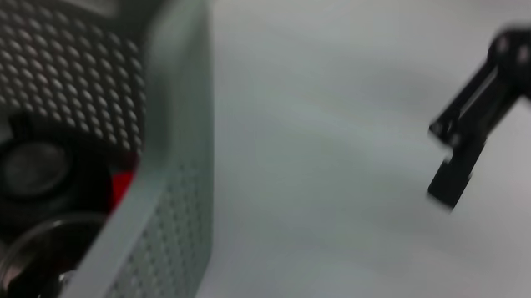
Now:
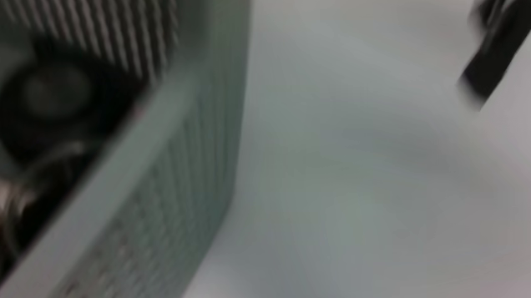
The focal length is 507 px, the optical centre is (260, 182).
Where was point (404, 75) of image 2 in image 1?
[365, 118]
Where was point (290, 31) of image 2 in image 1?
[254, 82]
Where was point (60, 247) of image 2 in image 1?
out of view
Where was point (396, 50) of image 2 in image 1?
[355, 94]
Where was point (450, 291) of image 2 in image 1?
out of view
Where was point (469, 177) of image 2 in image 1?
[434, 212]
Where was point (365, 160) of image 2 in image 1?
[335, 204]
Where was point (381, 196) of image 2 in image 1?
[353, 238]
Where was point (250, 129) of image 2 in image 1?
[222, 182]
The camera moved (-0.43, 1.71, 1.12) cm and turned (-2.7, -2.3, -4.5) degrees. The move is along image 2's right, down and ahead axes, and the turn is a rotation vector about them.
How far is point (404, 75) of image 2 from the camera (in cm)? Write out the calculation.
In image 1: (365, 118)
Lens distortion: small
With the camera's turn undone = (365, 118) rotated by (2.7, 2.3, 4.5) degrees = (393, 102)
Disparity in y = 102 - 75 = 27 px
Pixels from centre = 102 - 182 = -80 px
Depth = (focal length * move down - pixels from centre * move ahead) / disparity = (507 * 1.71 - (-80) * 1.12) / 27 = (866.97 - (-89.6)) / 27 = 956.57 / 27 = 35.4 cm
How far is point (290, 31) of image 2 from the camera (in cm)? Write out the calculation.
In image 1: (254, 82)
Lens distortion: small
With the camera's turn undone = (254, 82) rotated by (2.7, 2.3, 4.5) degrees = (283, 58)
Disparity in y = 58 - 31 = 27 px
Pixels from centre = 58 - 182 = -124 px
Depth = (focal length * move down - pixels from centre * move ahead) / disparity = (507 * 1.71 - (-124) * 1.12) / 27 = (866.97 - (-138.88)) / 27 = 1005.85 / 27 = 37.3 cm
